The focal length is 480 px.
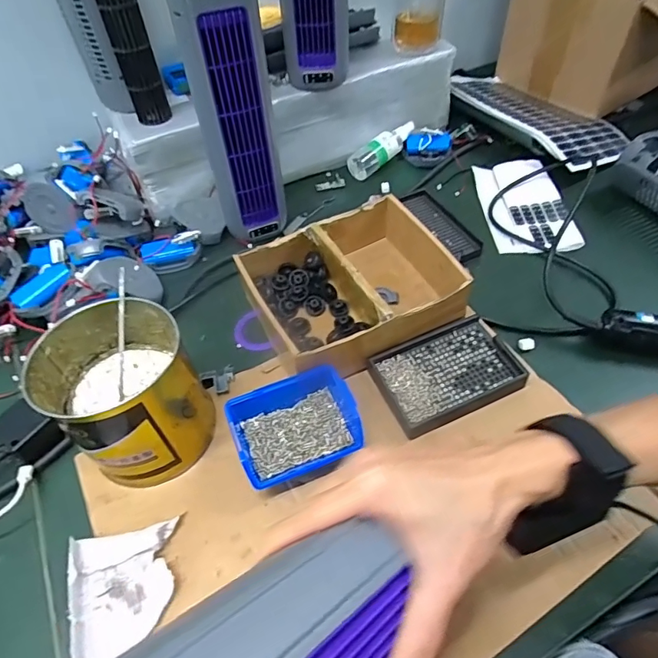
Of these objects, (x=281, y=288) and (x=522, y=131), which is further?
(x=522, y=131)

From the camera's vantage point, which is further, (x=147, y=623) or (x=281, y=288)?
(x=281, y=288)

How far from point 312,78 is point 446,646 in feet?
2.129

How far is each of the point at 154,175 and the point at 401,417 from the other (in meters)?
0.450

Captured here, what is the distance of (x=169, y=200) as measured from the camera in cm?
65.8

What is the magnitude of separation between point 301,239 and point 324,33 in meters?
0.275

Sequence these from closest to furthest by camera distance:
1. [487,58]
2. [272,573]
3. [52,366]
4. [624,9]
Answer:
1. [272,573]
2. [52,366]
3. [624,9]
4. [487,58]

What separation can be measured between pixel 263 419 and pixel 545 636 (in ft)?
0.934

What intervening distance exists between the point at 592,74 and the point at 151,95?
2.215ft

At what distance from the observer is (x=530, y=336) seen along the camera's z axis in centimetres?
52.3

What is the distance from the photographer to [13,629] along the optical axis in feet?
1.218

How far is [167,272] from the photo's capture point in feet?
1.999

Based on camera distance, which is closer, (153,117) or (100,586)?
(100,586)

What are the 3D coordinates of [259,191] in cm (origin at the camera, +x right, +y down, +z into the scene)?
(-8.6, -17.2, 59.9)

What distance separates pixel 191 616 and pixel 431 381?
12.73 inches

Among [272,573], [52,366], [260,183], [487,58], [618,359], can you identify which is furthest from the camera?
[487,58]

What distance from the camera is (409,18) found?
2.321ft

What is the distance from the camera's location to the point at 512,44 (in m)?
0.855

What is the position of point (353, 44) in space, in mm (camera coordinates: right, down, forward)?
(39, -446, 749)

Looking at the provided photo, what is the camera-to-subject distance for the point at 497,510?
0.828ft

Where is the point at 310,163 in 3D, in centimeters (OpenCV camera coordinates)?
(-2.8, -25.1, 72.7)

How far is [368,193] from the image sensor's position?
710 mm

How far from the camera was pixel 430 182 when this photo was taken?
71.1cm
